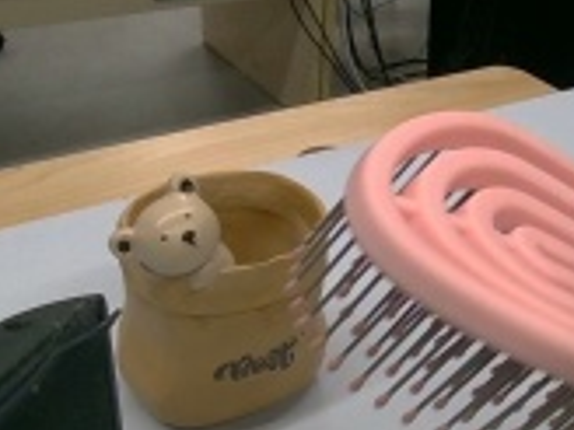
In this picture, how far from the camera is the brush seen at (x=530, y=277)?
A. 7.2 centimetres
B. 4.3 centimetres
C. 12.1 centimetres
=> C
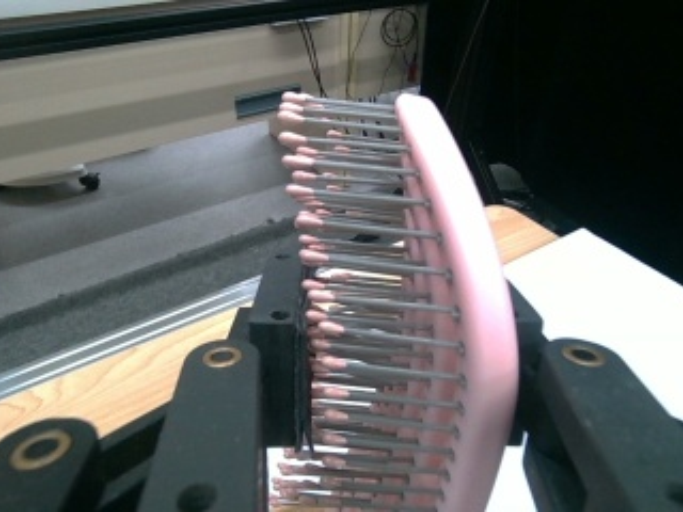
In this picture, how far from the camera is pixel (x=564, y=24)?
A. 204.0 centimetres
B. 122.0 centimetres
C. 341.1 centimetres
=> B
